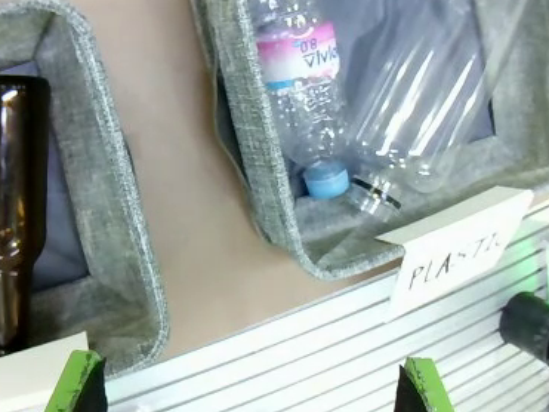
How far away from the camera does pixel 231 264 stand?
41.0 centimetres

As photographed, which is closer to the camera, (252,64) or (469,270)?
(252,64)

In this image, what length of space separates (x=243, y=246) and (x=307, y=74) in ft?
0.455

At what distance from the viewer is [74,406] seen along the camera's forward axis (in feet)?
0.362

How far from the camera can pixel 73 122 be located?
0.317m

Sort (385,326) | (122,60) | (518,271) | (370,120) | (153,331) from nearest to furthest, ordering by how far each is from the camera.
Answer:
1. (153,331)
2. (122,60)
3. (370,120)
4. (385,326)
5. (518,271)

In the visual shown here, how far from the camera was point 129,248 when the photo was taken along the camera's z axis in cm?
30.8

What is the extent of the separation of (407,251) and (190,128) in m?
0.176

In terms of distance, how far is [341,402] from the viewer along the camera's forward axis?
639 millimetres

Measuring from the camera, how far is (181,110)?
14.86 inches

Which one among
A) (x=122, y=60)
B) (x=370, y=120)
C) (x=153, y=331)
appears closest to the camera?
(x=153, y=331)

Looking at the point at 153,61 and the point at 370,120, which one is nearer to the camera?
the point at 153,61

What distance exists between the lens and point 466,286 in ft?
2.242

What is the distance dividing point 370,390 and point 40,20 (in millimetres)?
575

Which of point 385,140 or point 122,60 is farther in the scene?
point 385,140

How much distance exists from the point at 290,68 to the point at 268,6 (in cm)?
4.9

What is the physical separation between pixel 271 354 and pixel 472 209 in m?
0.308

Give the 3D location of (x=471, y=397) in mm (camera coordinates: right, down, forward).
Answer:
(298, 277, 728)

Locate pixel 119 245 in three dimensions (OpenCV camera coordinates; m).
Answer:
(-0.097, 0.024, 0.327)

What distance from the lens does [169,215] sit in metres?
0.387

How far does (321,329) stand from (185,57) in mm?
369

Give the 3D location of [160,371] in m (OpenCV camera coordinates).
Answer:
(-0.122, 0.179, 0.555)

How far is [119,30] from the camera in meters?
0.353
